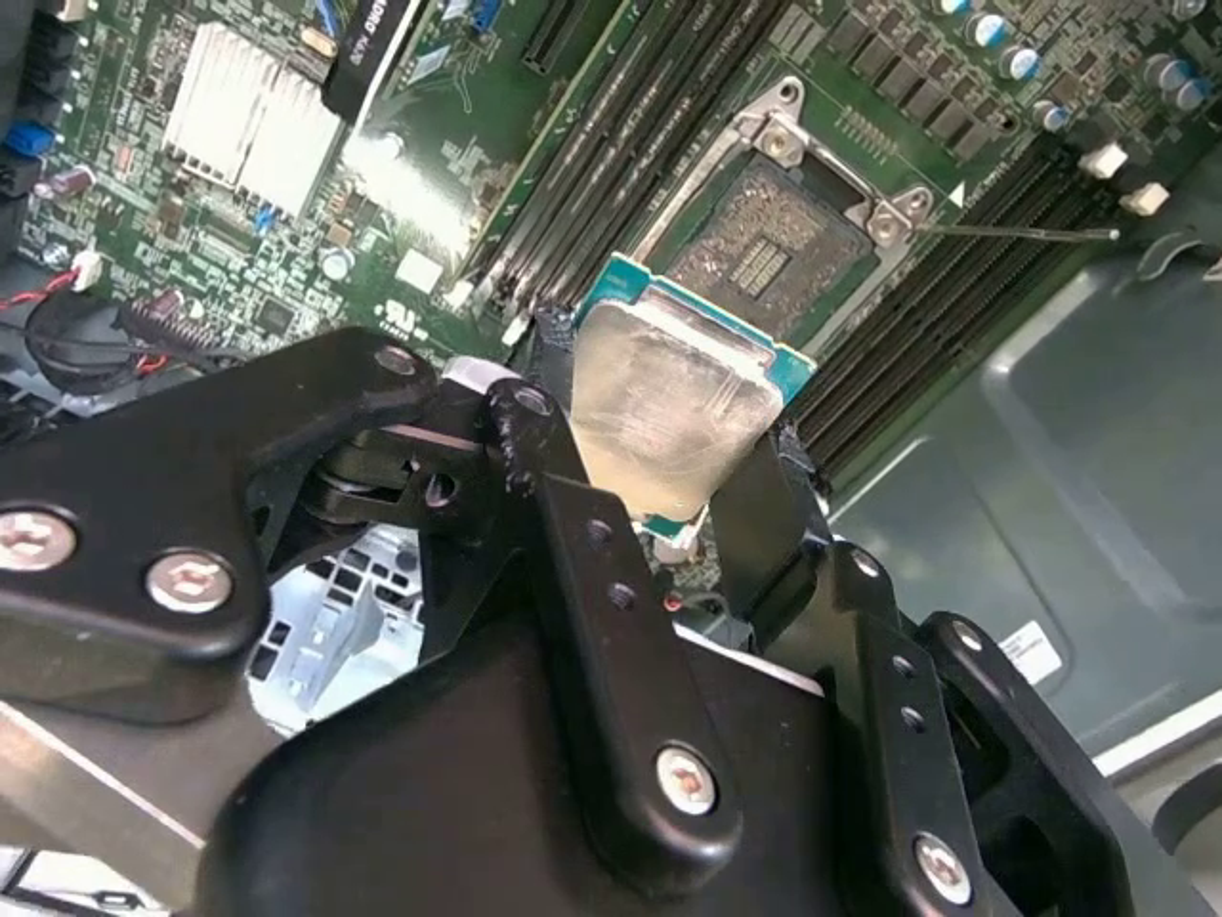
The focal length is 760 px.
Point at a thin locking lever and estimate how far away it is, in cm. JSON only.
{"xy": [1032, 234], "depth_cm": 24.7}
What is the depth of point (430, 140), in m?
0.238
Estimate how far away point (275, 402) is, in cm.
8.5
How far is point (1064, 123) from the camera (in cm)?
22.4
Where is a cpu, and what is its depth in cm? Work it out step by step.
Position in the image: (659, 383)
Endpoints: (575, 315), (743, 455)
Size in the image = sqrt((743 - 575)^2 + (455 - 315)^2) = 219 px
Actual size: about 4.4 cm
Depth = focal length * actual size / size in the image = 760 * 4.4 / 219 = 15.3 cm
